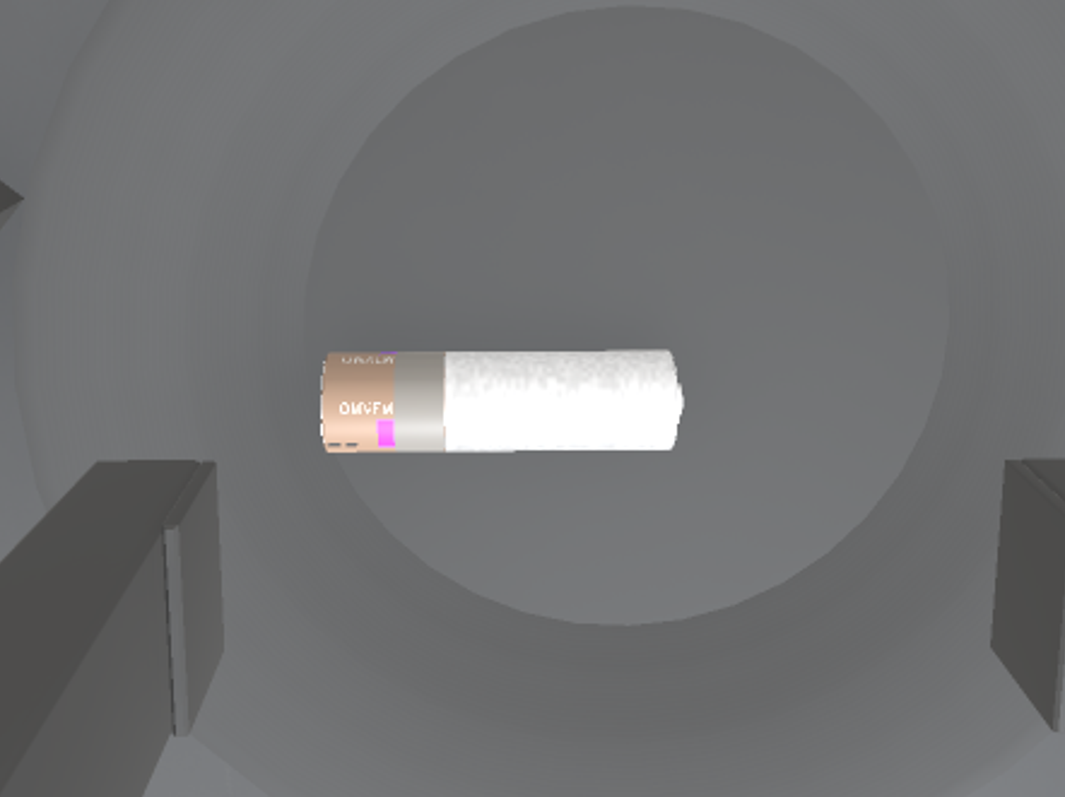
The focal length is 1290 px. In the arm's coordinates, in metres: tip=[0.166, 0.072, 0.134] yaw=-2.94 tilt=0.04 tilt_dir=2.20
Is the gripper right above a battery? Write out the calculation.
Battery: at (499, 400)
Where the gripper would land: (560, 320)
Gap right in the picture ≈ -0.009 m
Gap up in the picture ≈ -0.007 m
Picture right, in the arm's axes = (cos(yaw), sin(yaw)) = (cos(-2.94), sin(-2.94)) = (-0.980, -0.200)
Picture up, in the arm's axes = (-sin(yaw), cos(yaw)) = (0.200, -0.980)
Move = gap right × picture right + gap up × picture up = -0.009 × (-0.980, -0.200) + (-0.007) × (0.200, -0.980) = (0.007, 0.009) m
Target = tip + move = (0.166, 0.072) + (0.007, 0.009) = (0.173, 0.081) m
Distance to move = √(0.007² + 0.009²) = 0.011 m
Lined up (within 0.02 m)? 0.011 < 0.02, so yes
